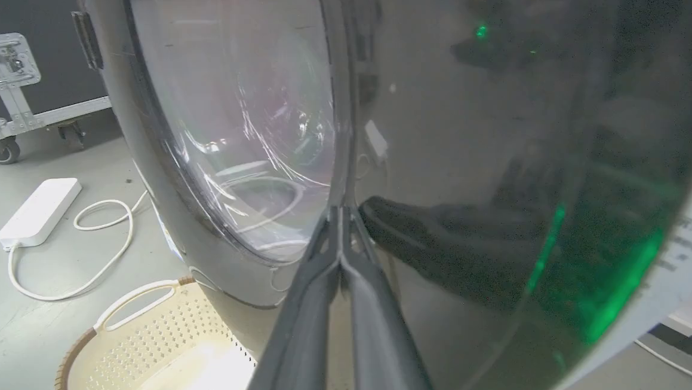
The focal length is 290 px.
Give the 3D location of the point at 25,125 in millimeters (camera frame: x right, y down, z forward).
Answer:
(-883, -196, 761)

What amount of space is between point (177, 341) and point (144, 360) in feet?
0.169

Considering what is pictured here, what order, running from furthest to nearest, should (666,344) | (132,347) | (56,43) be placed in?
(56,43) → (666,344) → (132,347)

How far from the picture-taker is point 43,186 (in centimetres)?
75.0

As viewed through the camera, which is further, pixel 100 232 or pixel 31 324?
pixel 100 232

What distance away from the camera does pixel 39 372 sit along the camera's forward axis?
412 mm

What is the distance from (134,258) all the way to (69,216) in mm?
265

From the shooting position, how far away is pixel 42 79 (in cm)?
75.6

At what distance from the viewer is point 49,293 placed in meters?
0.529

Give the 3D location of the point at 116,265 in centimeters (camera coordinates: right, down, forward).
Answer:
(-49.6, 15.1, 59.8)

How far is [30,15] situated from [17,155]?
45.8 centimetres

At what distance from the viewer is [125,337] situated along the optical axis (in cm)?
38.0

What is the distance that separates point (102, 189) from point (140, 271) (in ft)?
1.212

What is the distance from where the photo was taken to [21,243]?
60.1 centimetres

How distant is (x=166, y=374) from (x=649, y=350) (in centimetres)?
90.2

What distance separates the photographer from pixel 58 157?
912 mm

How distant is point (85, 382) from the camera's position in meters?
0.321

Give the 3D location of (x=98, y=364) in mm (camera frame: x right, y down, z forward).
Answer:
(-329, 223, 347)

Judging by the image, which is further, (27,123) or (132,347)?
(27,123)

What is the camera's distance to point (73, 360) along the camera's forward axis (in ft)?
1.032

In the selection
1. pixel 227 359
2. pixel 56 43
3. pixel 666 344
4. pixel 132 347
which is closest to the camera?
pixel 132 347

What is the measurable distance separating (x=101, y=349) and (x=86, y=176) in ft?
2.354

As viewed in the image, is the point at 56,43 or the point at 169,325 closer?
the point at 169,325
